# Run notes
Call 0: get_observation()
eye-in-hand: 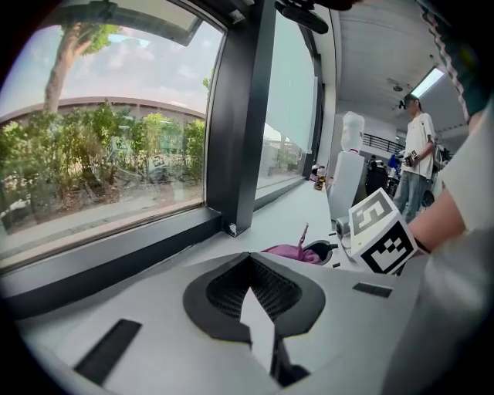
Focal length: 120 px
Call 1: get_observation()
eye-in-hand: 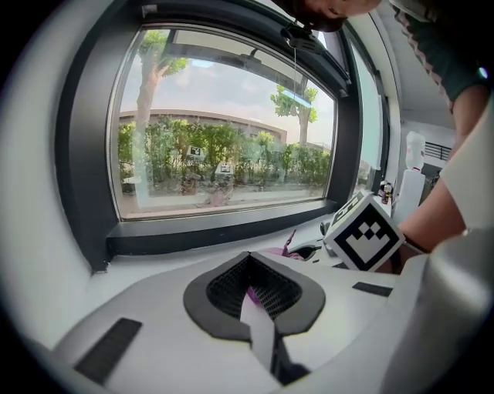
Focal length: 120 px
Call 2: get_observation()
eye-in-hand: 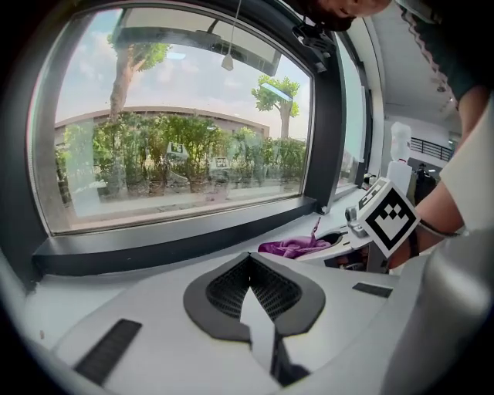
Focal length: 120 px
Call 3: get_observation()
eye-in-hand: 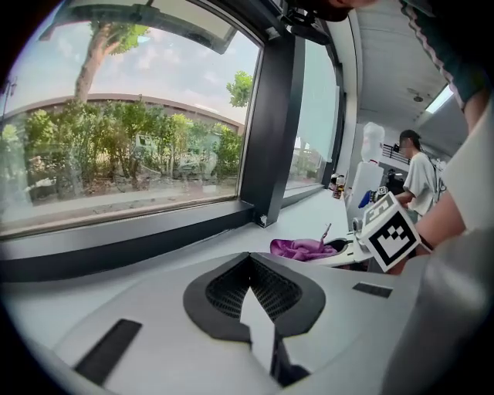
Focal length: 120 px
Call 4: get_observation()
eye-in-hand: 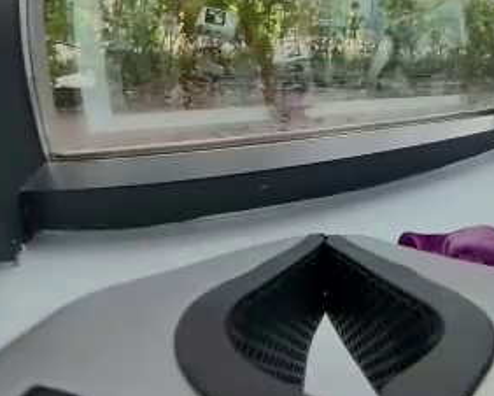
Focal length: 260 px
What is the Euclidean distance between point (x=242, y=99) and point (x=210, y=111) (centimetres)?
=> 4.5cm.
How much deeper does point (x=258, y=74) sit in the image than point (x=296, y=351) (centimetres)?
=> 21.8cm.
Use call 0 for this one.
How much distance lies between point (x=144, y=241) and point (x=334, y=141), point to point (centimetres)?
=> 306.4cm.
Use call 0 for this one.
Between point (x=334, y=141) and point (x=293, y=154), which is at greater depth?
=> Point (x=334, y=141).
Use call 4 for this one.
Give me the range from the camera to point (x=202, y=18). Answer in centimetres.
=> 27.7cm.
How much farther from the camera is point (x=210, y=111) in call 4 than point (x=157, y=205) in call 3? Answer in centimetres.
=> 11.8cm.
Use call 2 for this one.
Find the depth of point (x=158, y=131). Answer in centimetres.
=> 18.3cm.
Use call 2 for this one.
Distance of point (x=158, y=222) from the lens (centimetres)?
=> 21.1cm.
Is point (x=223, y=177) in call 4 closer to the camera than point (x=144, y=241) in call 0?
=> No.
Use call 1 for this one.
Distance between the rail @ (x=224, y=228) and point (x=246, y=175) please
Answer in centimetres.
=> 17.5cm.
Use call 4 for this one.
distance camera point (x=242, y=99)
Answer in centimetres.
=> 33.9cm.
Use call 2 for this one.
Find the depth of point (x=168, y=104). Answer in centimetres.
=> 17.4cm.
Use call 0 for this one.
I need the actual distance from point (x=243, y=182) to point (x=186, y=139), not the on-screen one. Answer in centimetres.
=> 17.6cm.
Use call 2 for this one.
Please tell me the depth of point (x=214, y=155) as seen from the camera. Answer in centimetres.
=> 26.4cm.
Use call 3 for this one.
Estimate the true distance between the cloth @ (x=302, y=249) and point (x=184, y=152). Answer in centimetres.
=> 32.9cm.
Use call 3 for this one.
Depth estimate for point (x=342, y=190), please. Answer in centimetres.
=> 95.9cm.
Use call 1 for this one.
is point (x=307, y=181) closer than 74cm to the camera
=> Yes.
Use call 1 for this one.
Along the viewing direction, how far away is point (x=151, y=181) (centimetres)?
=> 24.8cm.
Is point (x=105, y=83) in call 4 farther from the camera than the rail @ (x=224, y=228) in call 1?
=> Yes.
